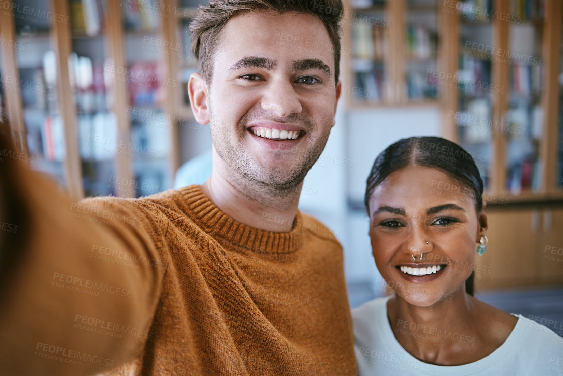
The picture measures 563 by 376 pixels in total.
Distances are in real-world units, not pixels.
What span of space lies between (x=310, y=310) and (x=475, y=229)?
43cm

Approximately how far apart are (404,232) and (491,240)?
11.1 ft

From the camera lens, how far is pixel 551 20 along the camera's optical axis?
3.89 m

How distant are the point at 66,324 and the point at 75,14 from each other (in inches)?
162

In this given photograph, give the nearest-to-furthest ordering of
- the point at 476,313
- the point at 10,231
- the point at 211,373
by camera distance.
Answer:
the point at 10,231 → the point at 211,373 → the point at 476,313

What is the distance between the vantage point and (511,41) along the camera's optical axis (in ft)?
13.3

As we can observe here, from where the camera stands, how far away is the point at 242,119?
986 mm

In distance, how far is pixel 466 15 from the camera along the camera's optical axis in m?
3.89

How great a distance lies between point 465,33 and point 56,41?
12.6 feet

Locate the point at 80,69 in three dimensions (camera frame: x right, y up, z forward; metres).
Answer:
(-1.87, 1.10, 3.81)

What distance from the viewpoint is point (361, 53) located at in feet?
12.8

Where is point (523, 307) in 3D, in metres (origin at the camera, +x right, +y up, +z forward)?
(1.99, -0.99, 3.39)

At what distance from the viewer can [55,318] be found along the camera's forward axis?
421 mm

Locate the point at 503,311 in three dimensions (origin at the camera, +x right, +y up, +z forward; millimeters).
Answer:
(510, -285, 948)

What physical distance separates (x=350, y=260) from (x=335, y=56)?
11.3 feet

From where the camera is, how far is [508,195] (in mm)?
4020

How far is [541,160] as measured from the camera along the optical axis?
4077mm

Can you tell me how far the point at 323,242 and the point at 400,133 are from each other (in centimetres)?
342

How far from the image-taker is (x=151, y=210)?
2.64ft

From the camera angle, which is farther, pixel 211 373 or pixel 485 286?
pixel 485 286

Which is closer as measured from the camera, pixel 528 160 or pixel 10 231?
pixel 10 231

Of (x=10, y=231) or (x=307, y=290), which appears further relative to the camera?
(x=307, y=290)

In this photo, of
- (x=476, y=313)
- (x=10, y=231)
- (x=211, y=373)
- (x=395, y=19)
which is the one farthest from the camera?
(x=395, y=19)
